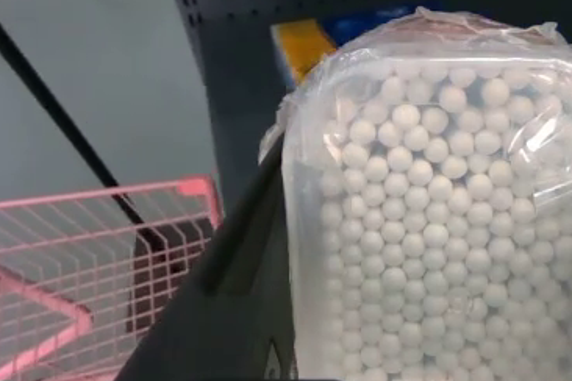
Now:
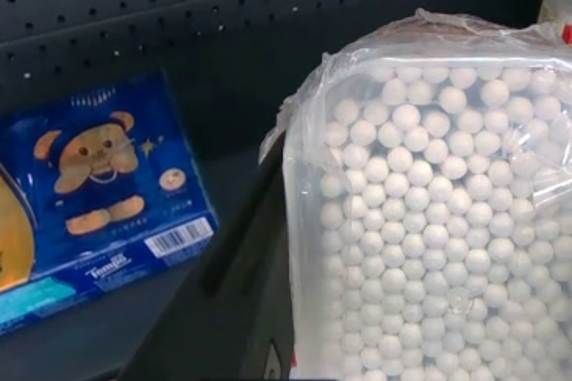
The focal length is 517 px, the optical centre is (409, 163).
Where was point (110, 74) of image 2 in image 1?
[361, 11]
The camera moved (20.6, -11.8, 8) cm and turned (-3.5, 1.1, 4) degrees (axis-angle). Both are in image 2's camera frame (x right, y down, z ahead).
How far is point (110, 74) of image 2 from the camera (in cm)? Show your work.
Same point in image 1: (361, 11)
Lens distortion: small
Corrected for the turn = (361, 11) rotated by (3.5, -1.1, -4) degrees = (338, -20)
Parallax in x = 338 - 110 = 228 px
Pixels from centre = 338 - 409 = -71 px
Depth = (focal length * move right - pixels from centre * move ahead) / parallax = (517 * 20.6 - (-71) * 8) / 228 = (10650.2 - (-568)) / 228 = 11218.2 / 228 = 49.2 cm
